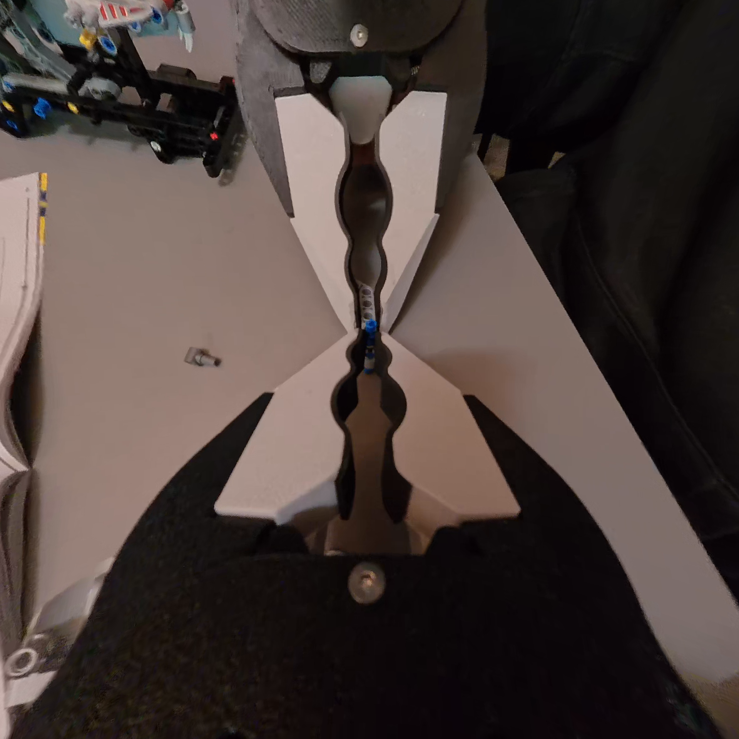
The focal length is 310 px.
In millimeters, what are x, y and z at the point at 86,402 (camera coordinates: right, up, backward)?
(-147, -17, -161)

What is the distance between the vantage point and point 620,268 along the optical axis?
0.537 ft

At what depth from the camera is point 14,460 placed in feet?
0.475

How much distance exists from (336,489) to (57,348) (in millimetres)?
195

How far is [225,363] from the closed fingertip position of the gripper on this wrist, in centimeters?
8.0

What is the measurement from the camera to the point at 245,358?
16.8 centimetres

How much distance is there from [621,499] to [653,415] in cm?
4.6

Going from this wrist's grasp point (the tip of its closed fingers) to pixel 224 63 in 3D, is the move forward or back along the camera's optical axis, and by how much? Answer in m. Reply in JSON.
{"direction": "forward", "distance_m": 0.085}

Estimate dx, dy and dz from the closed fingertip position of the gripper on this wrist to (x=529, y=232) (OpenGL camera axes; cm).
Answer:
(10.7, 7.7, -5.4)

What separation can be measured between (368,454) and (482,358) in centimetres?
7.9

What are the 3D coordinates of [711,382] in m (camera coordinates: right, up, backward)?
(0.150, -0.006, -0.136)

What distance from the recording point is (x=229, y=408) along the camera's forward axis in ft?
0.523

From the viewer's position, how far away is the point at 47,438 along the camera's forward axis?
6.11 inches

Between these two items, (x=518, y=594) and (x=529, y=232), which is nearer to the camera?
(x=518, y=594)

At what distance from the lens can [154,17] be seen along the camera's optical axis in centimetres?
15.0

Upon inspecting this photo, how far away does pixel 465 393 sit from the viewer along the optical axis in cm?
16.1

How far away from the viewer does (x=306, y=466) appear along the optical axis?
0.074 m

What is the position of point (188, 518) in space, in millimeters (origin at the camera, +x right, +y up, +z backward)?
(-37, -30, -63)

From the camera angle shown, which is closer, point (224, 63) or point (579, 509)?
point (579, 509)

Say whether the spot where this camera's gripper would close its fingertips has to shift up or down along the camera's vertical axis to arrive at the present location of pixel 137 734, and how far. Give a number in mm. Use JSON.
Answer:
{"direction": "down", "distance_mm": 57}

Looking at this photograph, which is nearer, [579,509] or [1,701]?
[579,509]

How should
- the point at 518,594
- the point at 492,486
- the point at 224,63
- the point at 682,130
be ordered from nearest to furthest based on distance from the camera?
the point at 518,594
the point at 492,486
the point at 682,130
the point at 224,63

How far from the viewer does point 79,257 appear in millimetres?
187

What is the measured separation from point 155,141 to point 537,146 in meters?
0.270

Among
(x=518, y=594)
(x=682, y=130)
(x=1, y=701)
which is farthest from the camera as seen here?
(x=682, y=130)

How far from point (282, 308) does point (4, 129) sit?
0.235 meters

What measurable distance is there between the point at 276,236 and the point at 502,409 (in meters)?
0.165
